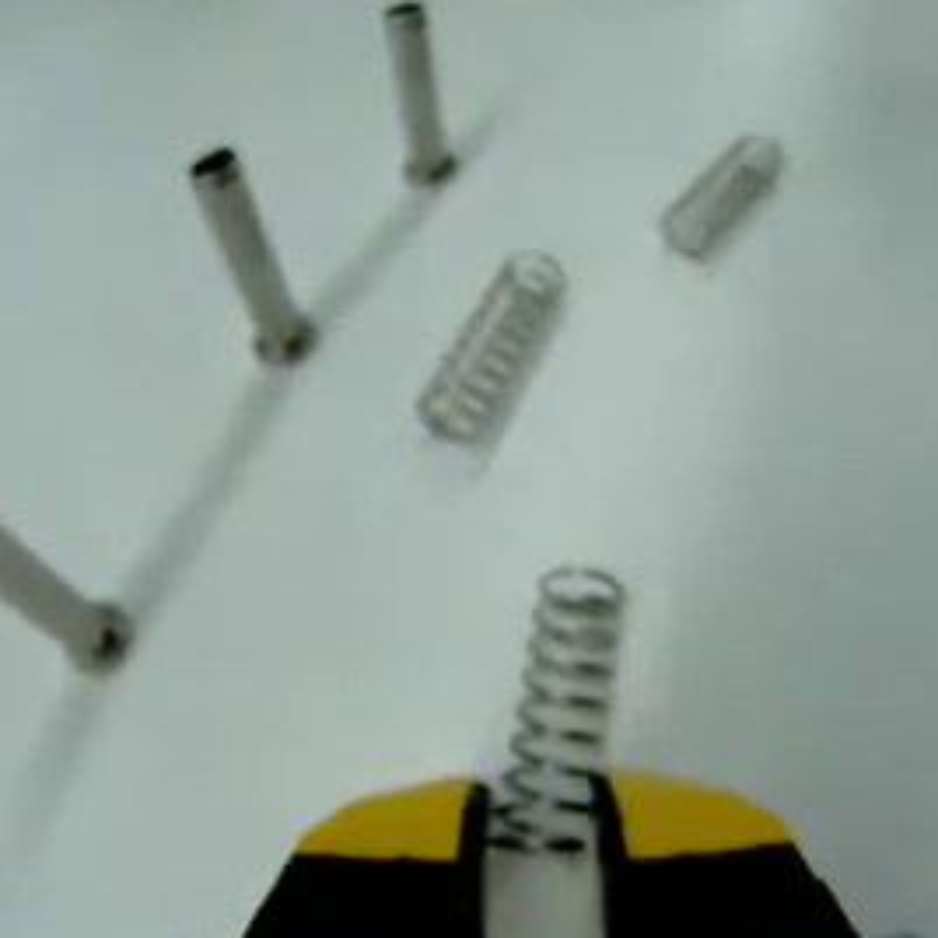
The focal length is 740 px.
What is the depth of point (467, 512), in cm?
15.4
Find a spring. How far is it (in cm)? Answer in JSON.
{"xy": [547, 799], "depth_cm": 11.8}
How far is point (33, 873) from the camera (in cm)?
10.8
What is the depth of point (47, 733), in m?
0.126
